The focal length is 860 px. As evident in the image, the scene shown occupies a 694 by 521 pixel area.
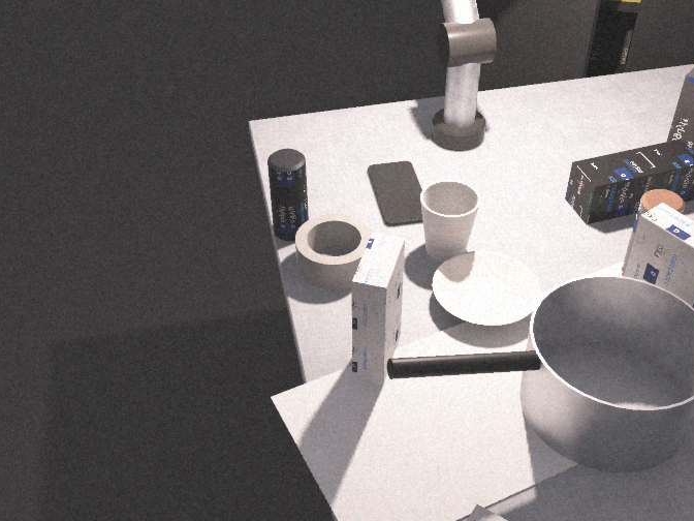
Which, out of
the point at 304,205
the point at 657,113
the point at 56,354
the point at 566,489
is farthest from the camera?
the point at 56,354

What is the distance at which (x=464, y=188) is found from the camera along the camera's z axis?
120.7cm

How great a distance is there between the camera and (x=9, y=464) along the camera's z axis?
200.9 cm

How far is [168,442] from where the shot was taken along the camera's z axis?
2.053m

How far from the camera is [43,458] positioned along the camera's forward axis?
6.632ft

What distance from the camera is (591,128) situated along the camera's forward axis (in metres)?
1.463

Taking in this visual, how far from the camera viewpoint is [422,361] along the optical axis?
0.900 meters

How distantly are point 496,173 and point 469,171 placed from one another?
4.2cm

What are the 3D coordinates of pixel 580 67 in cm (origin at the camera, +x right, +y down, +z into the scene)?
(48.3, -39.8, 179.4)

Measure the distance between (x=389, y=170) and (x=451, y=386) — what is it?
43.9cm

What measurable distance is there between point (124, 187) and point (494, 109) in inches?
64.08

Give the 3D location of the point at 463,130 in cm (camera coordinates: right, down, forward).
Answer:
(18.9, -21.1, 140.2)

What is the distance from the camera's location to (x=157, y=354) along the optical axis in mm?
2264

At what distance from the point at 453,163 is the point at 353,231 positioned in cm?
26.9

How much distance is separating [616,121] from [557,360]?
1.882 feet

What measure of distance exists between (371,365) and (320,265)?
0.180m

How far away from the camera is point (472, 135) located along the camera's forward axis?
1.402m

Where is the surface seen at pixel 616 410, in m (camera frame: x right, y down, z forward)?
(0.275, 0.154, 0.889)

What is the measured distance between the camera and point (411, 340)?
3.648ft

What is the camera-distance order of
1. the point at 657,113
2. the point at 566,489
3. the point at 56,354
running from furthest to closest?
the point at 56,354 > the point at 657,113 > the point at 566,489

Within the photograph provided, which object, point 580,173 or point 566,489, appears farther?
point 580,173

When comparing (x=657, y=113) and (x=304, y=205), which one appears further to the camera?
(x=657, y=113)
